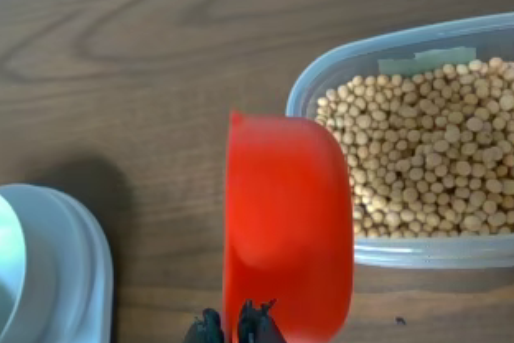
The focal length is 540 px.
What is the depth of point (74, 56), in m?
0.46
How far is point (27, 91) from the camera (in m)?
0.47
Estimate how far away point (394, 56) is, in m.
0.28
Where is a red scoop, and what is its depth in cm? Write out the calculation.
Location: (290, 236)
Opposite edges: (227, 230), (352, 232)
Apparent size = sqrt((352 - 227)^2 + (232 - 230)^2) = 125 px
Physical size ≈ 2.8 cm
Distance = focal length * physical size / apparent size = 540 * 2.8 / 125 = 12.1 cm
